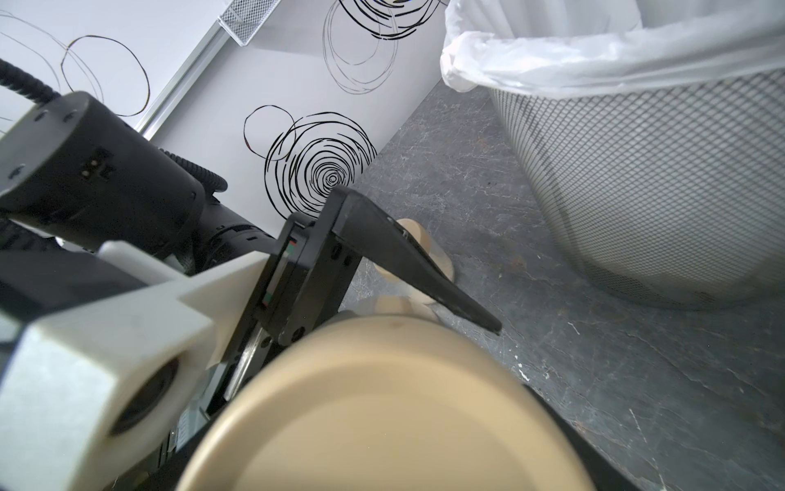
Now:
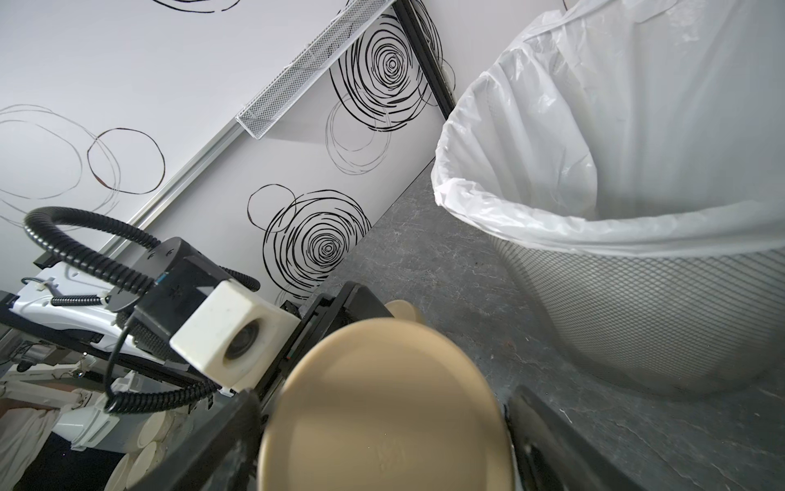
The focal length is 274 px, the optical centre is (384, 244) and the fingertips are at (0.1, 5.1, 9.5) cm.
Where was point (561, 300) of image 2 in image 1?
[587, 190]
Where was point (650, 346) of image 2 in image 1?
[686, 243]
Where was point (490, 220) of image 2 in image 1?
[509, 70]
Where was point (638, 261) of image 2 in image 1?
[714, 87]
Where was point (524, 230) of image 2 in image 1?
[556, 69]
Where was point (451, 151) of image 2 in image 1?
[465, 10]
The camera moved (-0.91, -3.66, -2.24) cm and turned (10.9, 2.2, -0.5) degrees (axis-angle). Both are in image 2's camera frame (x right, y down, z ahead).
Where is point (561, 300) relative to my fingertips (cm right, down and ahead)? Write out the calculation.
Same point in image 1: (587, 190)
Lens distortion: small, but non-square pixels can throw off triangulation
Depth ≈ 21.3 cm
Right of the camera ≈ 13.8 cm
Down from the camera ≈ 4.1 cm
From the fingertips = (right, down, depth) − fingertips = (13.8, 4.1, 21.3) − (0.1, 5.1, 9.5) = (13.7, -1.0, 11.8) cm
Would the fingertips close on that exact spot? no
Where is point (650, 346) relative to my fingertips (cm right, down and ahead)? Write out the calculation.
Same point in image 1: (686, 243)
Lens distortion: small, but non-square pixels can throw off triangulation
Depth ≈ 20.5 cm
Right of the camera ≈ 19.9 cm
Down from the camera ≈ 7.1 cm
From the fingertips = (right, down, depth) − fingertips = (19.9, 7.1, 20.5) − (0.1, 5.1, 9.5) = (19.8, 2.0, 11.0) cm
Would the fingertips close on that exact spot? no
